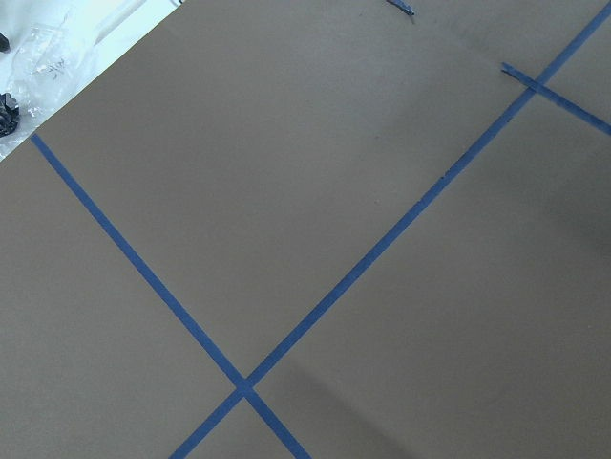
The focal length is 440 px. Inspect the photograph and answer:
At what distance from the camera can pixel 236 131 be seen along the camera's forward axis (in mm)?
479

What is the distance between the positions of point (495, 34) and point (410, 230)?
0.236 metres

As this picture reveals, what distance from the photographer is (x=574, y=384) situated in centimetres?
34.8

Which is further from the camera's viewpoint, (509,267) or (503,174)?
(503,174)

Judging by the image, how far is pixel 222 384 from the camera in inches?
15.45

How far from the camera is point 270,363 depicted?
15.42 inches

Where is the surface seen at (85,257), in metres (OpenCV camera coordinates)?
(-0.227, 0.026, 0.458)

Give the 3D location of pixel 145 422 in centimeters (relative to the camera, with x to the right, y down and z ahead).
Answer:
(-14.2, 16.8, 39.3)

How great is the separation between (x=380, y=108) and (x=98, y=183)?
314 millimetres

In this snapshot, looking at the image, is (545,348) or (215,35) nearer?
(545,348)

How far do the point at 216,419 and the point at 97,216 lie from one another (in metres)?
0.245

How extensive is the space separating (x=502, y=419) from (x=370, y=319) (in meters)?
0.127

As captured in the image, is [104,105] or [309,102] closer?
[309,102]

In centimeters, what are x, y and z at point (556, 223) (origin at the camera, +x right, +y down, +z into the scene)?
(22.1, -0.8, 39.1)

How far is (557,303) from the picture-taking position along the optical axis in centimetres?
37.0

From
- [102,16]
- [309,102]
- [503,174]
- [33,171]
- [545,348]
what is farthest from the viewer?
[102,16]

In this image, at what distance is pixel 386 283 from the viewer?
1.307 feet

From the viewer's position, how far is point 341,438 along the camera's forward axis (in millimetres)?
362

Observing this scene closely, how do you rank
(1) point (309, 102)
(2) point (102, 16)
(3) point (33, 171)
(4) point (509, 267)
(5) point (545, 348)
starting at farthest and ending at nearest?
(2) point (102, 16) > (3) point (33, 171) > (1) point (309, 102) > (4) point (509, 267) > (5) point (545, 348)

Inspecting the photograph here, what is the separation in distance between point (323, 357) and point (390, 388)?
6.2 cm

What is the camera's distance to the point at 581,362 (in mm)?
352

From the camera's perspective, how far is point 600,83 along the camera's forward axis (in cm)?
42.7

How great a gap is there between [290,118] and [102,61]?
391 millimetres
